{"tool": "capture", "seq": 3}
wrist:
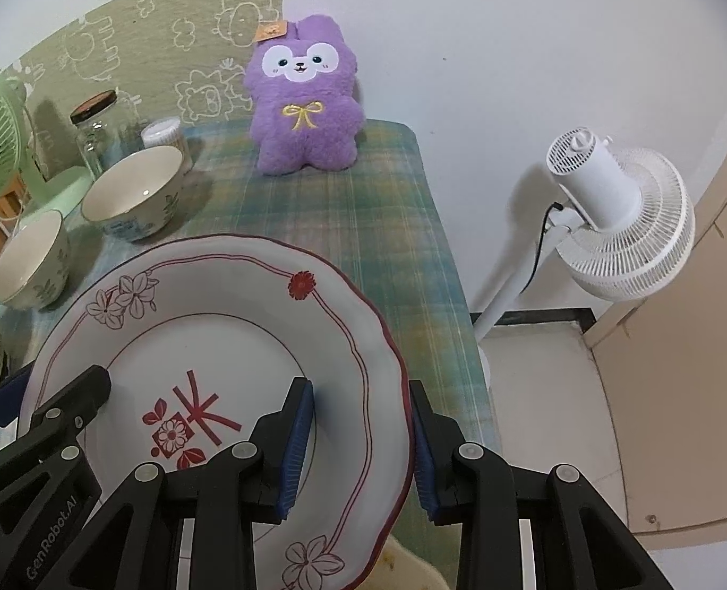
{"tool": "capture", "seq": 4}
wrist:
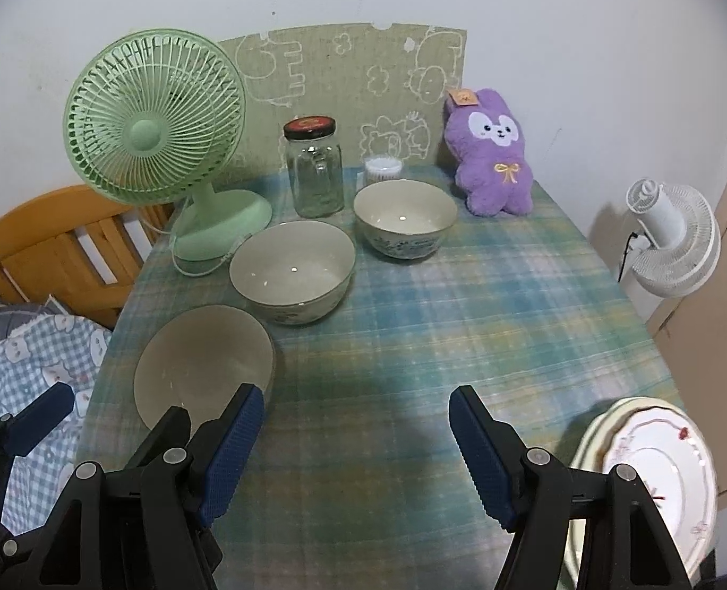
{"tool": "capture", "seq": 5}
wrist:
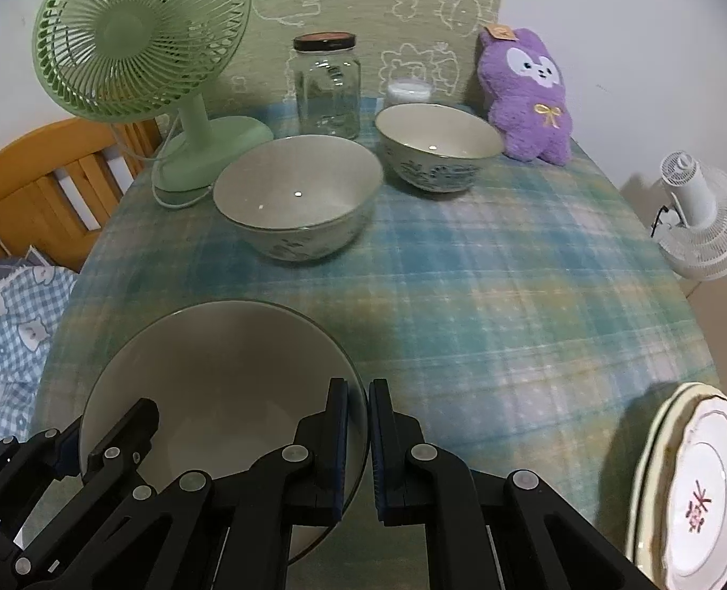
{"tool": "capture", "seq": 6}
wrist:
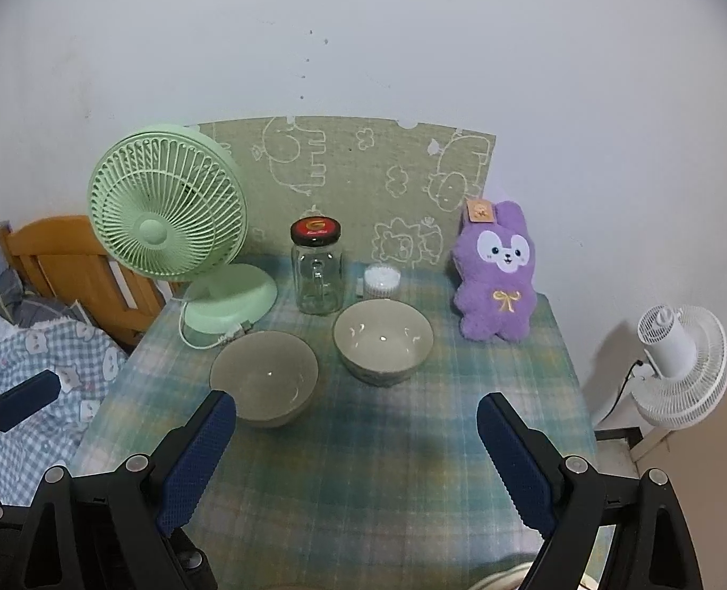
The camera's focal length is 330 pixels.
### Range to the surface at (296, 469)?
About 32.2 cm.

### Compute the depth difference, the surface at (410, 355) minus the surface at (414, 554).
About 17.3 cm.

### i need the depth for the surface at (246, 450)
About 33.4 cm.

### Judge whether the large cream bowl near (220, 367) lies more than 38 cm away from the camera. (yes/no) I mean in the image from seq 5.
No.

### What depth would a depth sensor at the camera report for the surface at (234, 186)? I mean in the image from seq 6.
About 32.3 cm.

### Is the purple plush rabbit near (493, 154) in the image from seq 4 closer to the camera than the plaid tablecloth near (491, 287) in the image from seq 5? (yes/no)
No.

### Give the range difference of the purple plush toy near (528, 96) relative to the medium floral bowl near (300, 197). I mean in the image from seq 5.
About 6.4 cm.

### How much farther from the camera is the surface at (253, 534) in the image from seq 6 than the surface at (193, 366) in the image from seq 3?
12.2 cm.

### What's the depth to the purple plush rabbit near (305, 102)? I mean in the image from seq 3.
About 31.4 cm.

